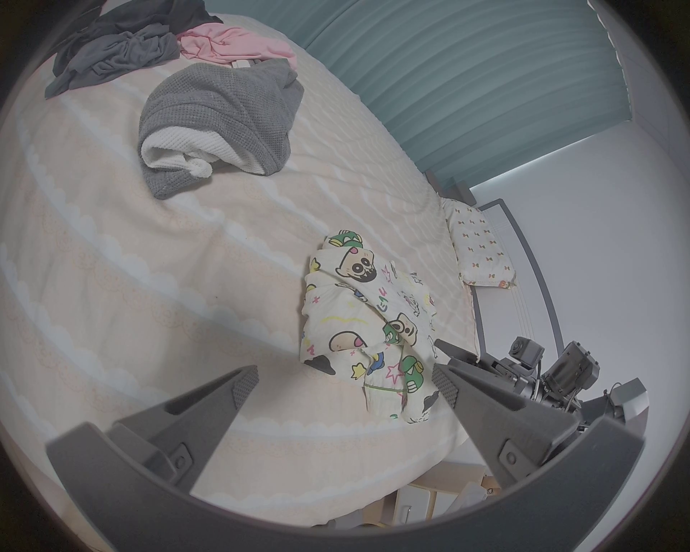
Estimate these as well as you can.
Which is further off, the spot at column 491, row 199 or the spot at column 246, row 313?
Answer: the spot at column 491, row 199
Which is closest to the camera between the spot at column 364, row 353 and the spot at column 414, row 136?
Answer: the spot at column 364, row 353
Can you see whether the spot at column 286, row 195 or the spot at column 417, row 116 is farther from the camera?
Answer: the spot at column 417, row 116
If I drew a straight line from the spot at column 246, row 313 to the spot at column 339, row 131, how long would it be, in centimetres?
Answer: 48.4 centimeters
Find the distance between the spot at column 339, row 131 and the camera. Use centimetres.
Answer: 40.6 centimeters
Estimate the true distance between the spot at column 286, row 195 and the spot at column 414, row 136. Use centimetres.
Answer: 147.1 centimeters
What's the 3D distance the spot at column 491, row 199 to the spot at column 364, row 353, in centimetres?
Answer: 172.2 centimeters
